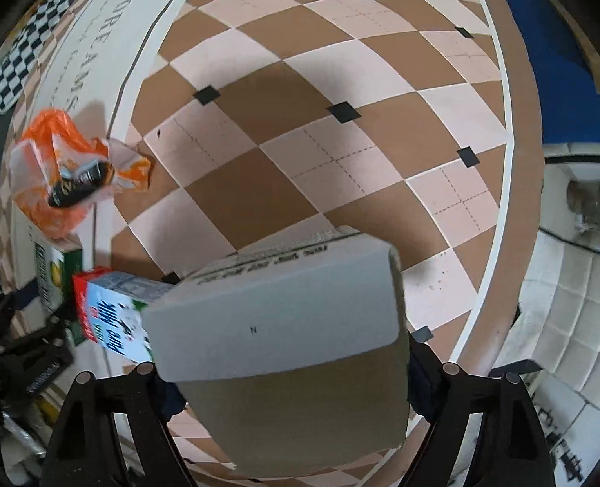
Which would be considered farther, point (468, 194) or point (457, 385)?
point (468, 194)

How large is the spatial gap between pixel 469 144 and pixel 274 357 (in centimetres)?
22.8

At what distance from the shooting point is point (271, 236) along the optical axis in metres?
0.19

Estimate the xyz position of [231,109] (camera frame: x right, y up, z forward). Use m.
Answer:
(-0.058, 0.116, 0.180)

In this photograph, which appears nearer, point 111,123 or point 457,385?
point 457,385

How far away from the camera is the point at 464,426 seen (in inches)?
1.57

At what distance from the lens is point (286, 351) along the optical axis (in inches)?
2.55

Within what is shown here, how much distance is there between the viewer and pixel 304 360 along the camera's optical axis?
0.212ft

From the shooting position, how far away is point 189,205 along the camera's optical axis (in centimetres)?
19.2

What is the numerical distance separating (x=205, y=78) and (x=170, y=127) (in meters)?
0.06

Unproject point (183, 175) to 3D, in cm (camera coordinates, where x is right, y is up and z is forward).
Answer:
(-10.1, 6.1, 18.9)

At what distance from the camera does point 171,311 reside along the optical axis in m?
0.07

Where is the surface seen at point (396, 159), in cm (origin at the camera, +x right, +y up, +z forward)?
(7.7, 6.8, 17.5)

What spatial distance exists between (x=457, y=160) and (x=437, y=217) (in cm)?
5.7

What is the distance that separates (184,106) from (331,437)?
261 mm

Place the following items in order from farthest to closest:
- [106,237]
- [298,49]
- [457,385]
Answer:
[106,237] → [298,49] → [457,385]

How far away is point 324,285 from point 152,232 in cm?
19.9

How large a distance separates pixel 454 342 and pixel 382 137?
0.20 meters

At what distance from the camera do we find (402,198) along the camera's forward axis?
0.18m

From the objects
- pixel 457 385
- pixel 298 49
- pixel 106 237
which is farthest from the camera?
pixel 106 237

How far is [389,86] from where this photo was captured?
0.17 m

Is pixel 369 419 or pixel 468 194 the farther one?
pixel 468 194

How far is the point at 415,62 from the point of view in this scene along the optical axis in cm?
16.1
